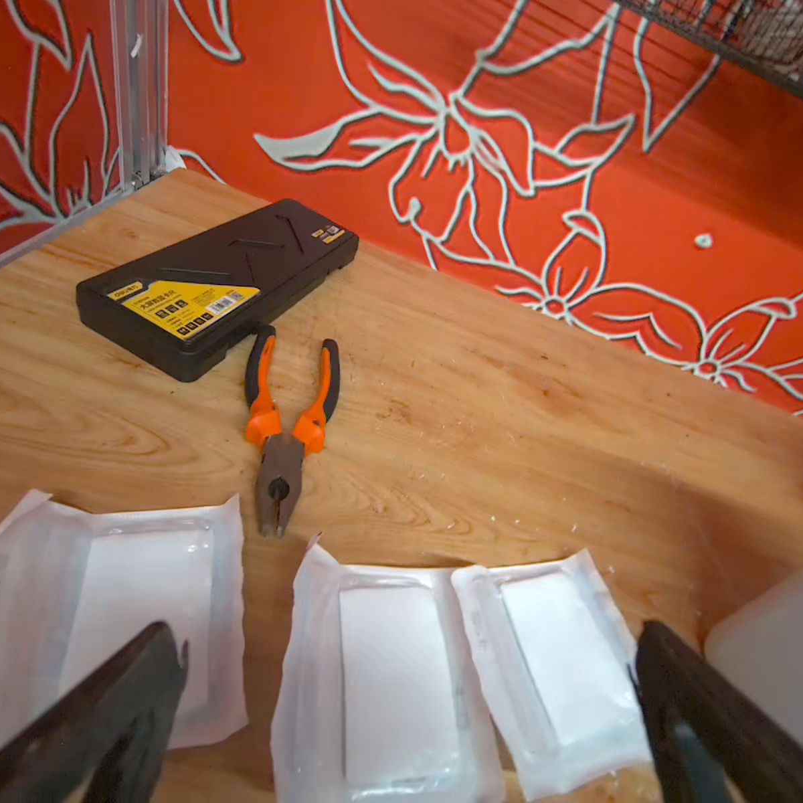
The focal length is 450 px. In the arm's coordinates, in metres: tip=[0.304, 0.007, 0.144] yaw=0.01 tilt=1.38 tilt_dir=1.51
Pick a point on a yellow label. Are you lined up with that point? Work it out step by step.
Yellow label: at (181, 305)
Spot straight below the gripper: (308, 783)
Gap right in the picture ≈ -0.128 m
Gap up in the picture ≈ 0.222 m
Picture right, in the arm's axes = (cos(yaw), sin(yaw)) = (cos(0.01), sin(0.01)) = (1.000, 0.010)
Picture up, in the arm's axes = (-sin(yaw), cos(yaw)) = (-0.010, 1.000)
Move = gap right × picture right + gap up × picture up = -0.128 × (1.000, 0.010) + 0.222 × (-0.010, 1.000) = (-0.130, 0.221) m
New position = tip + move = (0.304, 0.007) + (-0.130, 0.221) = (0.174, 0.228) m
Length of the move = √((-0.130)² + 0.221²) = 0.256 m
Lined up (within 0.02 m)? 0.256 ≥ 0.02, so no
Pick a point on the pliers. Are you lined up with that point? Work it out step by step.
Pliers: at (284, 447)
Spot straight below the gripper: (308, 783)
Gap right in the picture ≈ -0.040 m
Gap up in the picture ≈ 0.139 m
Picture right, in the arm's axes = (cos(yaw), sin(yaw)) = (cos(0.01), sin(0.01)) = (1.000, 0.010)
Picture up, in the arm's axes = (-sin(yaw), cos(yaw)) = (-0.010, 1.000)
Move = gap right × picture right + gap up × picture up = -0.040 × (1.000, 0.010) + 0.139 × (-0.010, 1.000) = (-0.041, 0.139) m
New position = tip + move = (0.304, 0.007) + (-0.041, 0.139) = (0.263, 0.146) m
Length of the move = √((-0.041)² + 0.139²) = 0.145 m
Lined up (within 0.02 m)? 0.145 ≥ 0.02, so no
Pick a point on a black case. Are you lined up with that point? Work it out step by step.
Black case: at (265, 252)
Spot straight below the gripper: (308, 783)
Gap right in the picture ≈ -0.097 m
Gap up in the picture ≈ 0.321 m
Picture right, in the arm's axes = (cos(yaw), sin(yaw)) = (cos(0.01), sin(0.01)) = (1.000, 0.010)
Picture up, in the arm's axes = (-sin(yaw), cos(yaw)) = (-0.010, 1.000)
Move = gap right × picture right + gap up × picture up = -0.097 × (1.000, 0.010) + 0.321 × (-0.010, 1.000) = (-0.100, 0.320) m
New position = tip + move = (0.304, 0.007) + (-0.100, 0.320) = (0.204, 0.327) m
Length of the move = √((-0.100)² + 0.320²) = 0.335 m
Lined up (within 0.02 m)? 0.335 ≥ 0.02, so no
